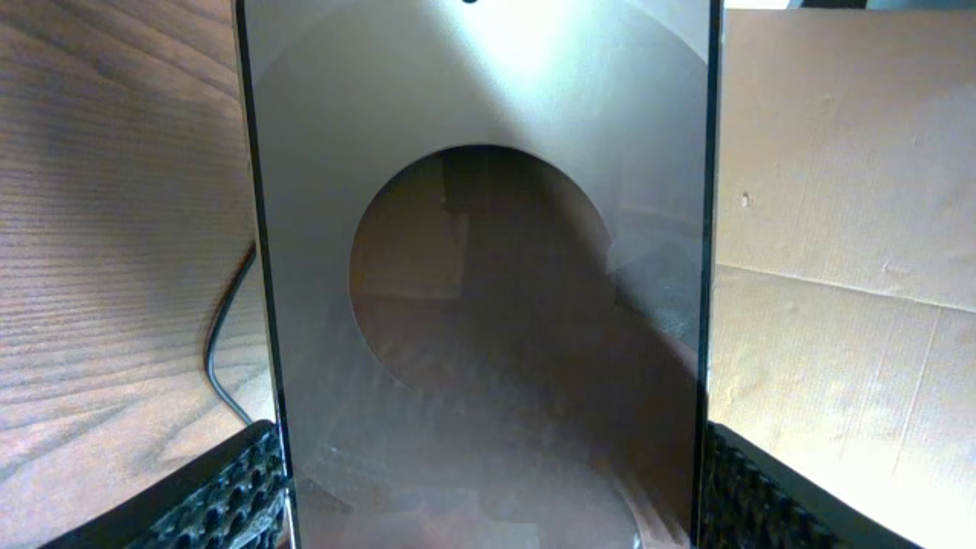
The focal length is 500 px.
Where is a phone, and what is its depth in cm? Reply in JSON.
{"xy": [482, 130], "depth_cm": 7.8}
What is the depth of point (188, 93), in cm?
28.6
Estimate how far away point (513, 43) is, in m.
0.08
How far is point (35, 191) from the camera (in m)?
0.23
